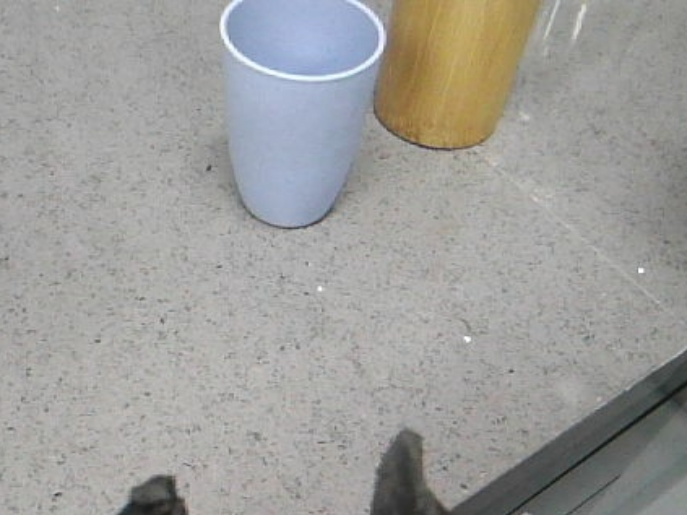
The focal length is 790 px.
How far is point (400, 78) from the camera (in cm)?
47.9
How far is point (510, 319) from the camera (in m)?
0.420
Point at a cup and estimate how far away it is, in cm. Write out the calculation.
Location: (286, 82)
Edge pixels: (228, 113), (364, 113)
Size in pixels = 364 - 228 = 136 px
Real size ≈ 6.6 cm
Depth = focal length * real size / size in pixels = 790 * 6.6 / 136 = 38.3 cm
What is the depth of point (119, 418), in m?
0.366
